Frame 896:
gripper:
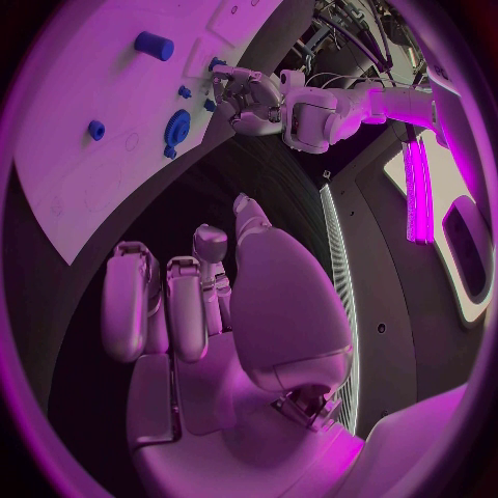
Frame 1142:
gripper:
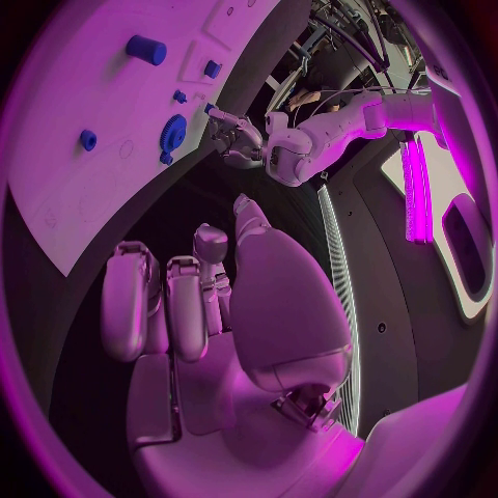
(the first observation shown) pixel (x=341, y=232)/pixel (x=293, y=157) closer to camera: pixel (x=341, y=232)
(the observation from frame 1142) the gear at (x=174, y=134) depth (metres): 0.2
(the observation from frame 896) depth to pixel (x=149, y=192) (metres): 0.3
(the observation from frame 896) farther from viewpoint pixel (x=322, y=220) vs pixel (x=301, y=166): pixel (x=301, y=166)
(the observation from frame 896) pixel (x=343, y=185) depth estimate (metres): 2.1
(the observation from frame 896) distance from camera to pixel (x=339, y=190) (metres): 2.2
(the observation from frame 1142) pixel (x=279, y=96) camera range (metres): 1.2
